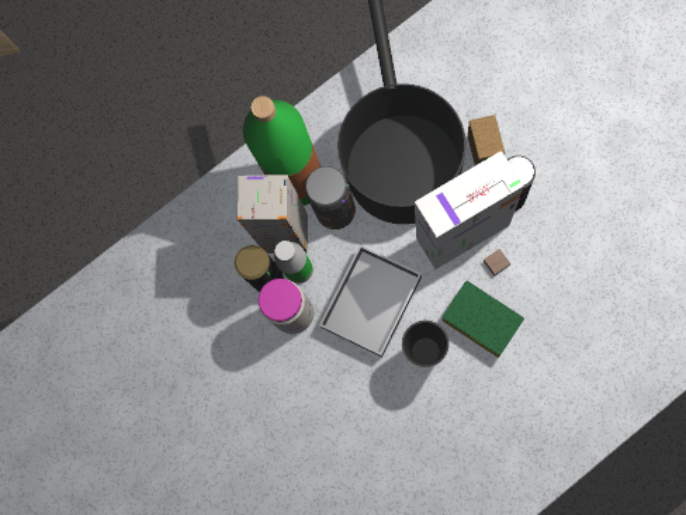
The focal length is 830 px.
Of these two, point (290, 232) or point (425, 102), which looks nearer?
point (290, 232)

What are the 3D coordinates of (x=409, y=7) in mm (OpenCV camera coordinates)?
(185, -683, 2315)

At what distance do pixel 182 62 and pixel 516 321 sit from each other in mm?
1418

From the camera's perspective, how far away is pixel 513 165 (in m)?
1.25

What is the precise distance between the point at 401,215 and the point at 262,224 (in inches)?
9.37

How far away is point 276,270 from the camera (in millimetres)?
1315

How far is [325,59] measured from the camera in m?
2.31

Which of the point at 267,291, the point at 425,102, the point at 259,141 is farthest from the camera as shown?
the point at 425,102

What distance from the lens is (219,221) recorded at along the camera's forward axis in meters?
1.42

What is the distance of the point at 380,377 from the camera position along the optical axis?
1.33m

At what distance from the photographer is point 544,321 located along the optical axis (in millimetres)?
1326

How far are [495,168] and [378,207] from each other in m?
0.22

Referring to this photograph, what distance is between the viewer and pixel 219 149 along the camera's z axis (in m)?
2.28

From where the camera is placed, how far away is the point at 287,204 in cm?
120.3

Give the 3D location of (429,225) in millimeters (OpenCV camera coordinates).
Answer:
(121, -44, 1160)

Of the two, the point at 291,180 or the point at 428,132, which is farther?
the point at 428,132

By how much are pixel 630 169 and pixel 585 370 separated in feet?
1.14
